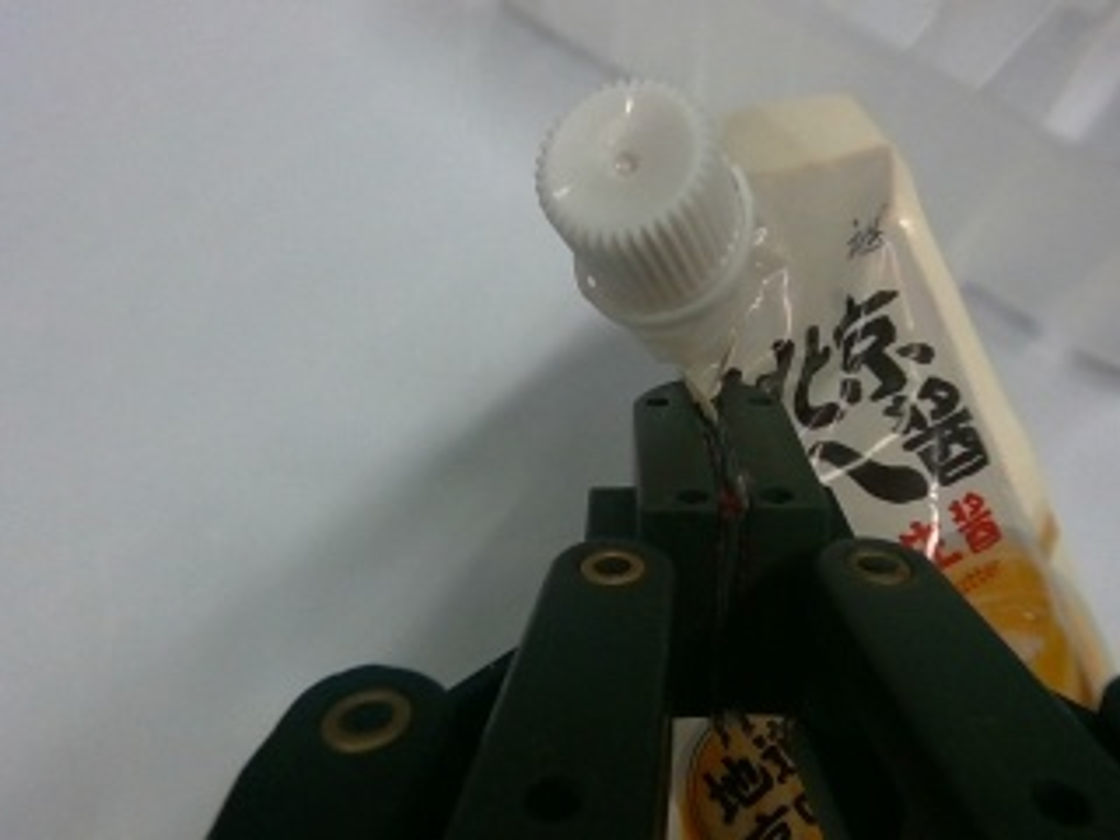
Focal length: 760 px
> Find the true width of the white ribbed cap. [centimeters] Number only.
2.0
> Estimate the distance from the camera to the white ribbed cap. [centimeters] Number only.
8.4
